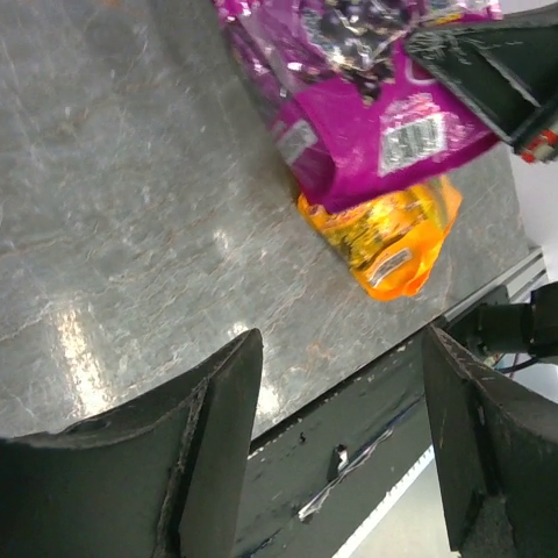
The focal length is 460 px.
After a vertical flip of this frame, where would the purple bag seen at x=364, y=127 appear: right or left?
right

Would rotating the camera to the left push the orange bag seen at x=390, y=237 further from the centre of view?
yes

